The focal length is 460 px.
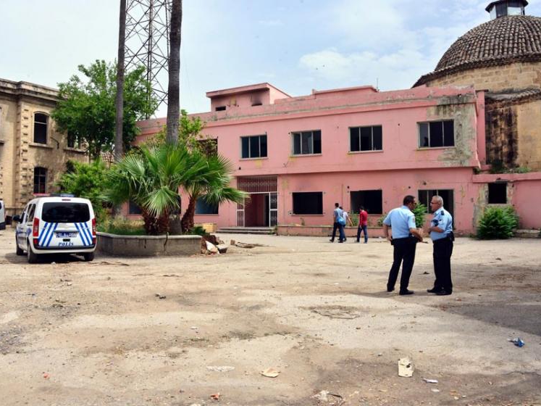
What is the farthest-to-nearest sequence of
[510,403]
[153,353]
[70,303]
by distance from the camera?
[70,303] → [153,353] → [510,403]

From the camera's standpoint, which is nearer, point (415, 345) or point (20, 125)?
point (415, 345)

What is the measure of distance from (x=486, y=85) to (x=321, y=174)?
39.4 feet

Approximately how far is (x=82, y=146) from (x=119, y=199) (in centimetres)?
2216

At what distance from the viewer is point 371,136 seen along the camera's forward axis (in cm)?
2550

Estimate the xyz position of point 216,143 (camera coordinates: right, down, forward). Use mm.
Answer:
(-3421, -3773, 29770)

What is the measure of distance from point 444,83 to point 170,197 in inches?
918

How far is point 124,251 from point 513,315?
36.5ft

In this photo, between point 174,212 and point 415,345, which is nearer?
point 415,345

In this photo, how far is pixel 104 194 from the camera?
1494 cm

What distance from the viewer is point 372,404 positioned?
379cm

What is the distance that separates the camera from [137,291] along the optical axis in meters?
8.52

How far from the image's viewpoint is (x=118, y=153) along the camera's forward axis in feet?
77.2

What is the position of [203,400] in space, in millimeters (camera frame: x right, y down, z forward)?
(-547, 1621, 3827)

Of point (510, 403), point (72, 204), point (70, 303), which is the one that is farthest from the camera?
point (72, 204)

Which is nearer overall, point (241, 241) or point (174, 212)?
point (174, 212)

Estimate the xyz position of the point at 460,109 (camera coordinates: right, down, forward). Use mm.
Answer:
(9591, -4740, 23315)

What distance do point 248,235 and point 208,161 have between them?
35.9ft

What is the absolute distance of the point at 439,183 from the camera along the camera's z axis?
78.3 feet

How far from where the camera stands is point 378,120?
2518 centimetres

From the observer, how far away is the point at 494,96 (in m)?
26.9

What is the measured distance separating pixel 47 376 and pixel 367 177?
22658 millimetres

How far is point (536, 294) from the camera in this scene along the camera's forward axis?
7.97 m
